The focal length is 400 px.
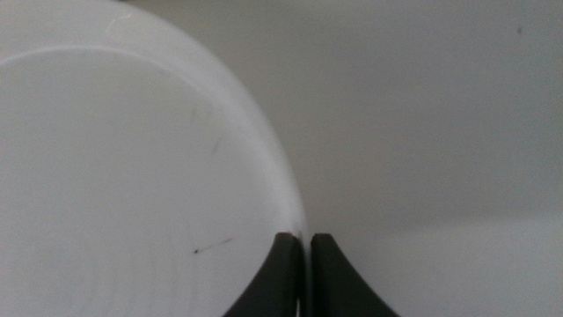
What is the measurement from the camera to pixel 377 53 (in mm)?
151

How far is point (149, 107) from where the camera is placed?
0.15 metres

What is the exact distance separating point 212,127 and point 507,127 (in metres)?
0.11

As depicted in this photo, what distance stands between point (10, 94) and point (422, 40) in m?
0.16

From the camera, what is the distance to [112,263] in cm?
15.0

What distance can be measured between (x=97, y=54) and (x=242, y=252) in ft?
0.31

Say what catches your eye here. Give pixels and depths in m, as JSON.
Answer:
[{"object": "white bowl", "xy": [115, 158], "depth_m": 0.150}]

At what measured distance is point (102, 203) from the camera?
15.0cm

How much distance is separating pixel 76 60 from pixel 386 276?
0.467 feet

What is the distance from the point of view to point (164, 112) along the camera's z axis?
151 millimetres

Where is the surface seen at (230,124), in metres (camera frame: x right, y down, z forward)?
(-0.019, -0.012, 0.149)

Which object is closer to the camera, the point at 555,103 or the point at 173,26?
the point at 555,103

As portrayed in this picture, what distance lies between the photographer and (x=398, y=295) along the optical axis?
0.14 m

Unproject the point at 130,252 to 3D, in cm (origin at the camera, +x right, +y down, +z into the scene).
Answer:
(-5.7, 3.5, 15.0)

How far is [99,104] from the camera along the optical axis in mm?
152

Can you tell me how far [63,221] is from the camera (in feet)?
0.50
